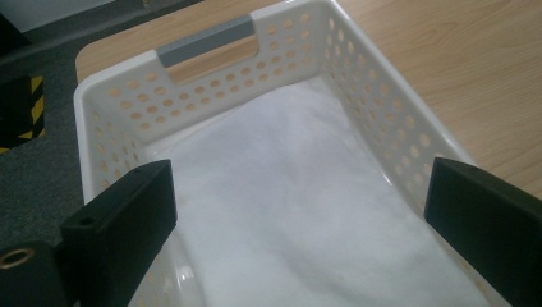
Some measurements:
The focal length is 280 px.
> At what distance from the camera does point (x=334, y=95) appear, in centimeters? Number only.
27
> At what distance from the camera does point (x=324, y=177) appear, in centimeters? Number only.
22
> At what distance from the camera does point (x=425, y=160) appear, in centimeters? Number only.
18
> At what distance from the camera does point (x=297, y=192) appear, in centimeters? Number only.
21
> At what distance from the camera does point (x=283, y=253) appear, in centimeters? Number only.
20
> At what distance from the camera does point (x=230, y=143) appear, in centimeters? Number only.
24
